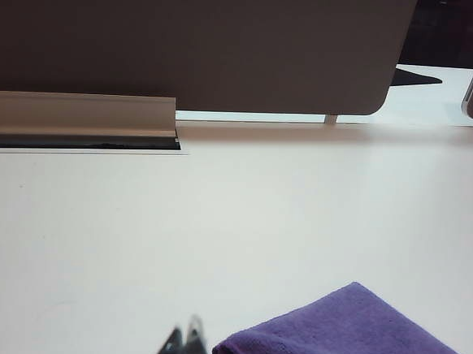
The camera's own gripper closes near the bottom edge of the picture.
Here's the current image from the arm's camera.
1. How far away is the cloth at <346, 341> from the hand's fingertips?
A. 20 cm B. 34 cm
A. 20 cm
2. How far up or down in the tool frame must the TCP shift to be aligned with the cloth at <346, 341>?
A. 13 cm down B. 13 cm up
A. 13 cm down
